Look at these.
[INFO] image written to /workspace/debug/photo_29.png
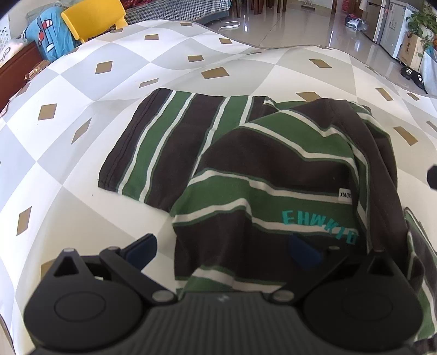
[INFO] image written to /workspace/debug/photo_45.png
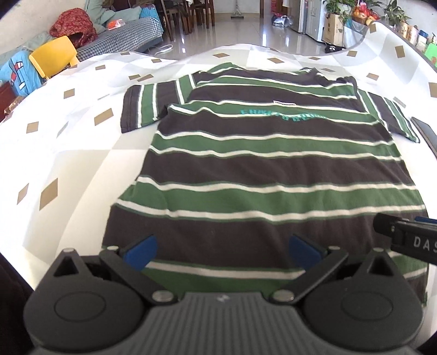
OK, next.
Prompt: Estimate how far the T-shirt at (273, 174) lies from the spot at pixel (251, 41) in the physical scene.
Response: 89 inches.

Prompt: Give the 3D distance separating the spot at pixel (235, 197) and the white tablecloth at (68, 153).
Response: 12 inches.

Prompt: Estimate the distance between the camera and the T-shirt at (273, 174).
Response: 8 inches.

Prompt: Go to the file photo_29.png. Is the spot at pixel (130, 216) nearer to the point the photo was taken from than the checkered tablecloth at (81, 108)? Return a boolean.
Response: True

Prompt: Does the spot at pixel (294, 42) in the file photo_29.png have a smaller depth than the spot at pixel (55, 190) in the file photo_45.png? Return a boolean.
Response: False

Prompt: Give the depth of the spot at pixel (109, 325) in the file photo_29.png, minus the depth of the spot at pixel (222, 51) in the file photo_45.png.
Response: -21 inches.

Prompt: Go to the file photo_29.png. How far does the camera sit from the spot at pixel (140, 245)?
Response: 4 inches.

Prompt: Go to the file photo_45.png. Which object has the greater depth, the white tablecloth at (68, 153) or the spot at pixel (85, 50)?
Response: The spot at pixel (85, 50).

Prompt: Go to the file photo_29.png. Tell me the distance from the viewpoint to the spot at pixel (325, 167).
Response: 6 inches.

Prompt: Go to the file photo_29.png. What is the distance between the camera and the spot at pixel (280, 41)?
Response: 45 inches.

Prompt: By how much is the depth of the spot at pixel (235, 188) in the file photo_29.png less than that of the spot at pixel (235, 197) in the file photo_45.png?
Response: 2 inches.

